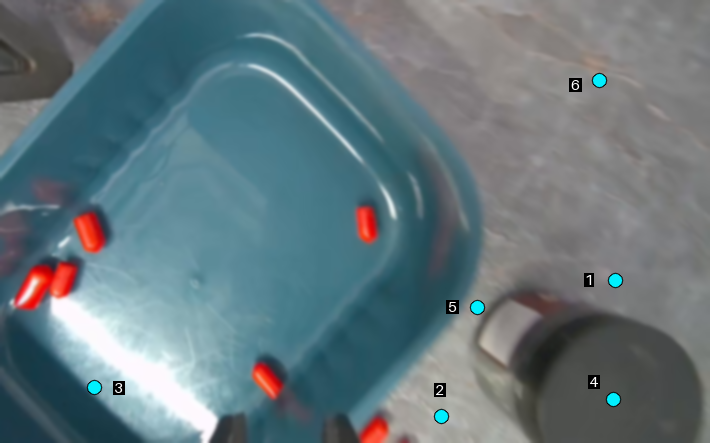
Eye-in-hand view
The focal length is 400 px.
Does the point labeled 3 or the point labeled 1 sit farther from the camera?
the point labeled 1
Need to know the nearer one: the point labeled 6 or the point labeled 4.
the point labeled 4
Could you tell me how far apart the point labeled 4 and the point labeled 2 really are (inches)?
3.3 in
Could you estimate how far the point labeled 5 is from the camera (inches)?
9.3 in
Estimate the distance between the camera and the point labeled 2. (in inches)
9.3 in
